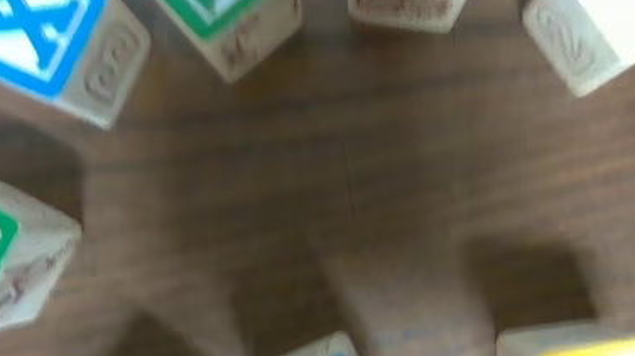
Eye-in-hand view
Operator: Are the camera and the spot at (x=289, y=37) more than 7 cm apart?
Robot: yes
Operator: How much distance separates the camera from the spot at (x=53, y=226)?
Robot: Roughly 14.2 cm.
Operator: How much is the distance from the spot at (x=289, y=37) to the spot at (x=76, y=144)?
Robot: My estimate is 6.7 cm.
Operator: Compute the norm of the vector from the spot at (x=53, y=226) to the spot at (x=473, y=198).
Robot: Estimated: 11.2 cm.
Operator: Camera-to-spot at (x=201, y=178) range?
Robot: 15.6 cm from the camera.
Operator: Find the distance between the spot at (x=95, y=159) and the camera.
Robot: Roughly 15.8 cm from the viewpoint.
